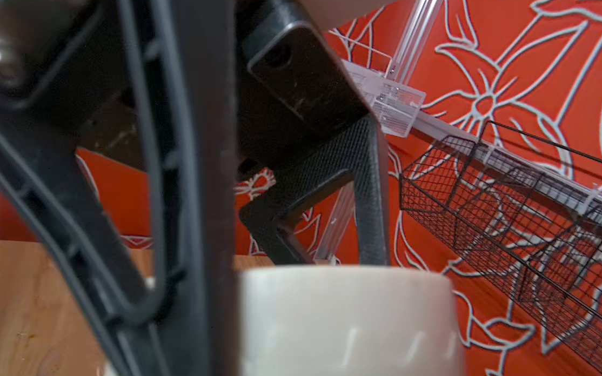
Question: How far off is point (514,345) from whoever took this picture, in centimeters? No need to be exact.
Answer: About 56 centimeters.

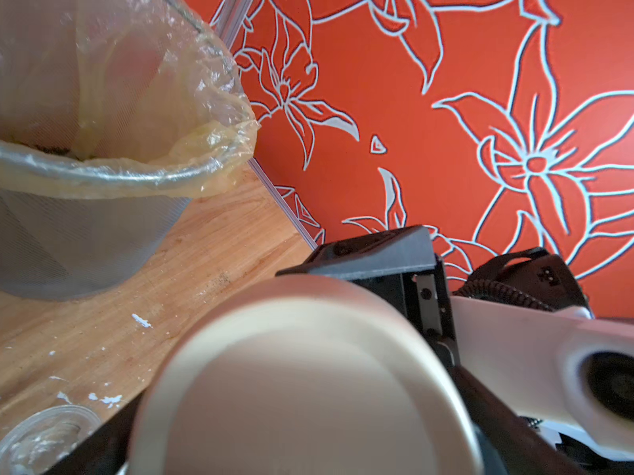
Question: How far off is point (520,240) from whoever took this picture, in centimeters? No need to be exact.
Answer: About 53 centimeters.

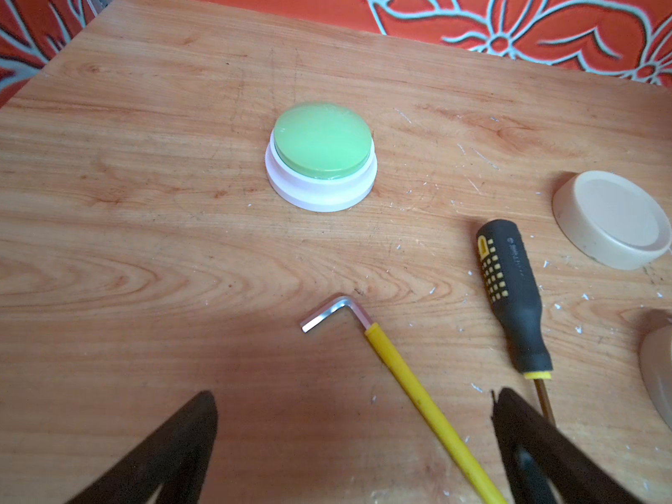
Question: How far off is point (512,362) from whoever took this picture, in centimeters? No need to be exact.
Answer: About 17 centimeters.

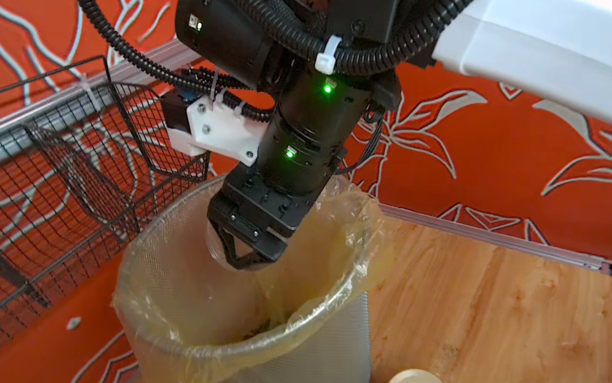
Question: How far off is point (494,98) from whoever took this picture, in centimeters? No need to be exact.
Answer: About 61 centimeters.

